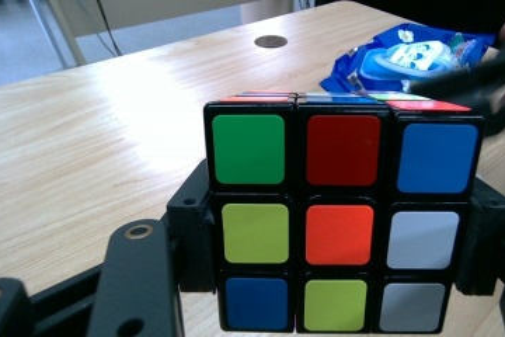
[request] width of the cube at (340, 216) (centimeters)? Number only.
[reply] 1.6
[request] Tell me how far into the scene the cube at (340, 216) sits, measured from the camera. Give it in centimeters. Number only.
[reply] 7.4
